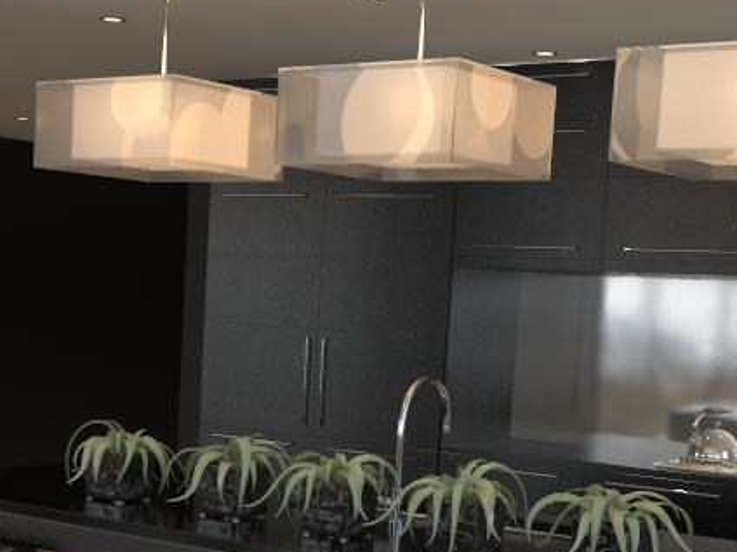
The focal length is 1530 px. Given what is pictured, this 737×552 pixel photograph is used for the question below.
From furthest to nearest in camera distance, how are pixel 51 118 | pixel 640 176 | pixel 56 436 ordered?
pixel 56 436 > pixel 640 176 > pixel 51 118

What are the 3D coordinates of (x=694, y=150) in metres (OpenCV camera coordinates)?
(0.72, -0.27, 3.58)

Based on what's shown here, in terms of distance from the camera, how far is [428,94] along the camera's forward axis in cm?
395

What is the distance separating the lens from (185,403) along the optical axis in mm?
7939

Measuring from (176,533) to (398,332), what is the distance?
11.1ft

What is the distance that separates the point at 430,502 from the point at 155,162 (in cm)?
131

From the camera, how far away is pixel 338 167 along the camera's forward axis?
445 centimetres

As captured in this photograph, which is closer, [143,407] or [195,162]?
[195,162]

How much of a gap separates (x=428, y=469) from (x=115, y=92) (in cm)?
315

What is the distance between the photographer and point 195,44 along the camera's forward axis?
266 inches

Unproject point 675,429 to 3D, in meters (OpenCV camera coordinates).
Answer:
(1.41, 0.72, 7.23)

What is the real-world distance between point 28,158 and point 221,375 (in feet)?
15.0

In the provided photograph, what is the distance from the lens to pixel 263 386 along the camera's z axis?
765 cm

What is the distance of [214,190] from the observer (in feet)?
25.8

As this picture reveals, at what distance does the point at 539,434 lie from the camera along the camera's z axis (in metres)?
7.60

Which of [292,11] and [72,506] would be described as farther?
[292,11]

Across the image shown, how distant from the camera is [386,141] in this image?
4009 mm

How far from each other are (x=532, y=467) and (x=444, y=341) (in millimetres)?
722

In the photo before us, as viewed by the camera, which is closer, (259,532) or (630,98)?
(630,98)

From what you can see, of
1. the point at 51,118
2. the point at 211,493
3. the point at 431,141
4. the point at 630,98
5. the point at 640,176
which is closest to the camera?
the point at 630,98

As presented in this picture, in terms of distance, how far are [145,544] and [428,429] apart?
10.6ft

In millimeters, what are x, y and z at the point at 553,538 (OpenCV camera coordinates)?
(545, 773, 4519)

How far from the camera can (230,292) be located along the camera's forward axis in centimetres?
778
